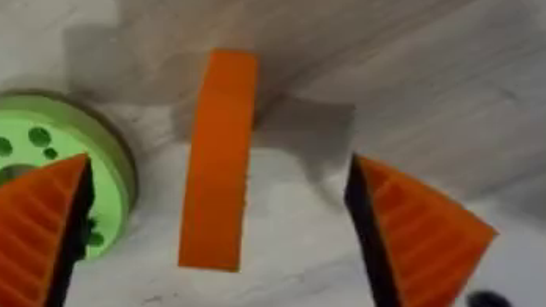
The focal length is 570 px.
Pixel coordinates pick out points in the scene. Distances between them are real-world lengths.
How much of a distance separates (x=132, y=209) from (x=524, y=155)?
0.185 m

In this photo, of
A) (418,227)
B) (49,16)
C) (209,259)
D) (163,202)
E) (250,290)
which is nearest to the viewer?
(418,227)

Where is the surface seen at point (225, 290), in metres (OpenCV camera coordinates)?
(-0.026, 0.075, 0.311)

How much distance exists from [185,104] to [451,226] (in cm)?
13.9

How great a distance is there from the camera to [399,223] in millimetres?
155

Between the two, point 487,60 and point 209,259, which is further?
point 487,60

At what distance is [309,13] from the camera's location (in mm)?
237

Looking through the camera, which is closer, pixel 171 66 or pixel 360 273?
pixel 171 66

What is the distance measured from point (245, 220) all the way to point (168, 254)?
47 mm

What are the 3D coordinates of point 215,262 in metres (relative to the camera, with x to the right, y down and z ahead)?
(-0.018, 0.034, 0.179)

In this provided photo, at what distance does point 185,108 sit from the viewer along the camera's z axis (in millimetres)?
257

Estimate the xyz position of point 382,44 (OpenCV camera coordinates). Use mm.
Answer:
(44, -45, 244)

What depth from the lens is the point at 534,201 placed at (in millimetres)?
282

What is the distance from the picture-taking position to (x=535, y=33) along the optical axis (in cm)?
24.3

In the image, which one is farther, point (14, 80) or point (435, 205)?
point (14, 80)

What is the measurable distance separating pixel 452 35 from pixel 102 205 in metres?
0.168

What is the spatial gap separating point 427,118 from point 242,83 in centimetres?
9.0

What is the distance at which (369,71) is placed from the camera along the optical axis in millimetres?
250

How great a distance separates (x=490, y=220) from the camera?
0.945 ft

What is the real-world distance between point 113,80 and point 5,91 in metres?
0.052

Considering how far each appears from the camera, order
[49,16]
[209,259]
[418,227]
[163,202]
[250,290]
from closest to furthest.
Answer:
[418,227]
[209,259]
[49,16]
[163,202]
[250,290]

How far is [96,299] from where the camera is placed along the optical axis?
0.314 m

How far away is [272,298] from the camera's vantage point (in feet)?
1.027
